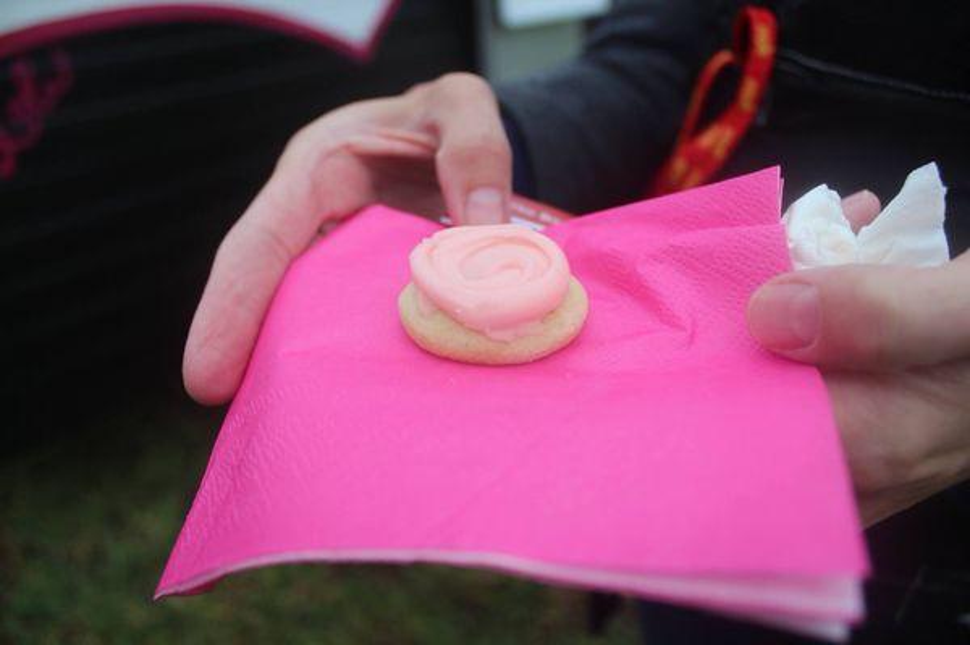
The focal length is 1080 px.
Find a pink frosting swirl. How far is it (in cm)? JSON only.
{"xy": [492, 277], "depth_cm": 27.7}
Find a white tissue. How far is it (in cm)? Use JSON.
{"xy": [877, 238], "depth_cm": 26.3}
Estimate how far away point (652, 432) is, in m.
0.224
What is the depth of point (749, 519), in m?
0.198
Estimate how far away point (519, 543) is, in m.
0.204
